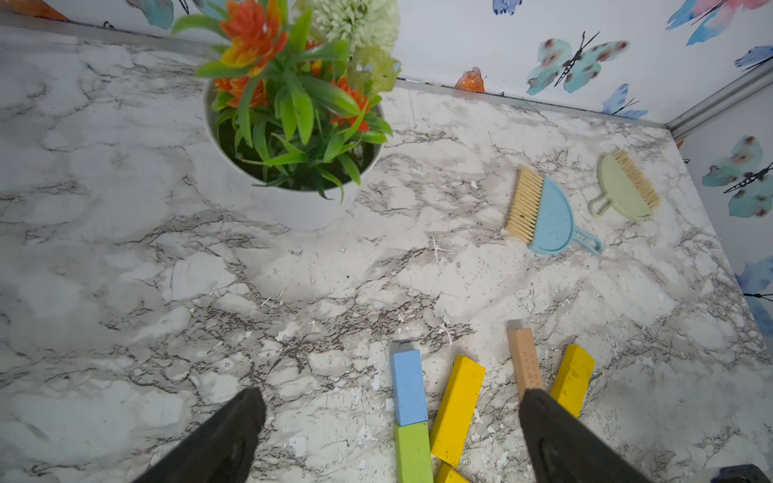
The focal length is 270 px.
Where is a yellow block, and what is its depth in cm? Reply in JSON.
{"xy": [463, 389], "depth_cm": 27.6}
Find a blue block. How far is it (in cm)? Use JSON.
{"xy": [406, 361], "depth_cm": 26.9}
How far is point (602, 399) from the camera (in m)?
0.34
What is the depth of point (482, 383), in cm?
28.3
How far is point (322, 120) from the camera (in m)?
0.16
